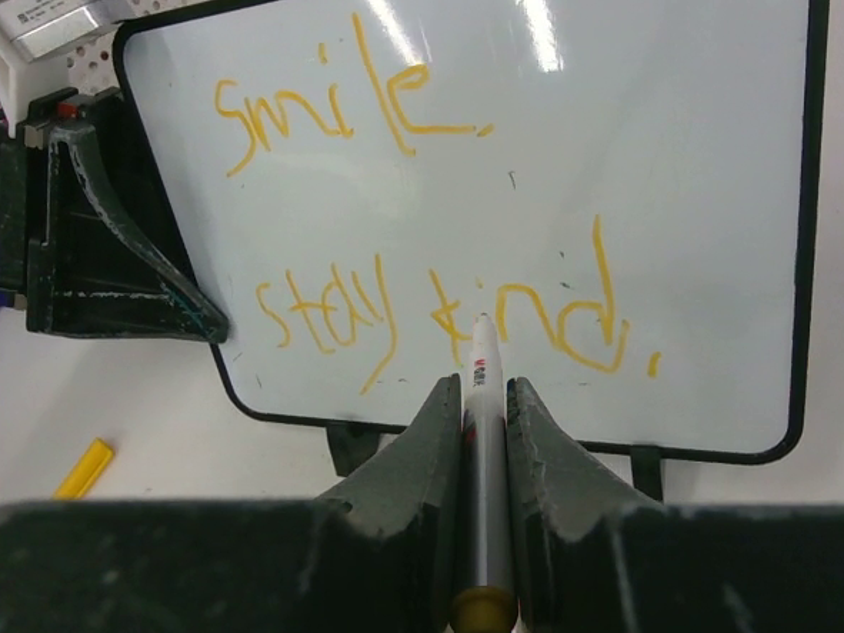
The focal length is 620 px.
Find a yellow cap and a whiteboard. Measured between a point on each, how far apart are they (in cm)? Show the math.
Yellow cap: pixel (484, 603), depth ≈ 8.1 cm
Whiteboard: pixel (456, 146), depth ≈ 27.1 cm
Offset in the image plane ≈ 11.4 cm
Depth offset = 27.1 − 8.1 = 19.0 cm
Distance = √(offset in the image plane² + depth offset²) = √(11.4² + 19.0²) = 22.2 cm
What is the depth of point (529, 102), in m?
0.26
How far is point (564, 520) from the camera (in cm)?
6.7
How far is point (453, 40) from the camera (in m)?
0.25
